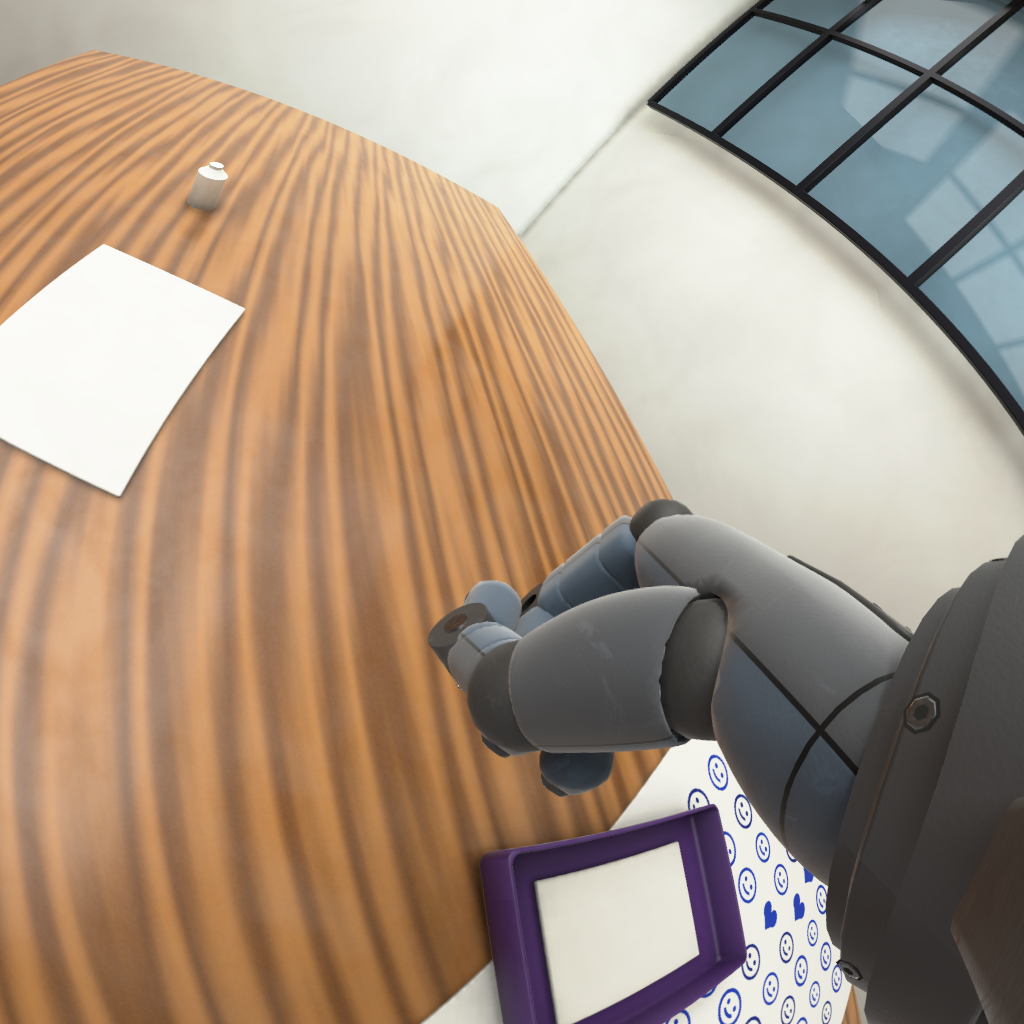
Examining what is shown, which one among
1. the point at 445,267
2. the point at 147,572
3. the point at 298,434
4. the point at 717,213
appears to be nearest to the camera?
the point at 147,572

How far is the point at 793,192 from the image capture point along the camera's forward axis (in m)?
0.954

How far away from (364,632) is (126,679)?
0.141m

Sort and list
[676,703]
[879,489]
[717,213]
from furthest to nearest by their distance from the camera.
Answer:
1. [717,213]
2. [879,489]
3. [676,703]

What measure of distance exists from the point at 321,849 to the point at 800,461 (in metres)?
1.150

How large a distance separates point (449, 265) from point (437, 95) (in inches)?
49.73

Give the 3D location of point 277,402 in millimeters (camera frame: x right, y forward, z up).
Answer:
(-174, 332, 81)

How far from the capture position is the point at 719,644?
0.064 metres

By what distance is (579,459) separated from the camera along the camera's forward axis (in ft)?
1.904

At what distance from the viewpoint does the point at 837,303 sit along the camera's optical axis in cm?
94.4

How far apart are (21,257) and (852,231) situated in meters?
1.428

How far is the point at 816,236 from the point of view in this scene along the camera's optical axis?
0.979m

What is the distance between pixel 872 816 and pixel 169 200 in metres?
0.636

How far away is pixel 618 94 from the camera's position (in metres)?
1.419

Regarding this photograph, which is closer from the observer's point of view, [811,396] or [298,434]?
[298,434]

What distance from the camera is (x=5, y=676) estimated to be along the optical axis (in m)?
0.129

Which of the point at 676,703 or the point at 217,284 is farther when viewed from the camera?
the point at 217,284

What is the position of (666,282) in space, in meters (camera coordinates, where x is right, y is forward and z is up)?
(0.470, 1.343, 0.698)

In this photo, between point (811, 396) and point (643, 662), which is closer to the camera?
point (643, 662)

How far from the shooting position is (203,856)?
0.497 feet

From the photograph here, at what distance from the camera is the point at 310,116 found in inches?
31.28

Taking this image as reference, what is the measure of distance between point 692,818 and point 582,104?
7.018 ft

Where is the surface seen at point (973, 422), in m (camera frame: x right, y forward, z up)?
(0.954, 0.694, 0.185)
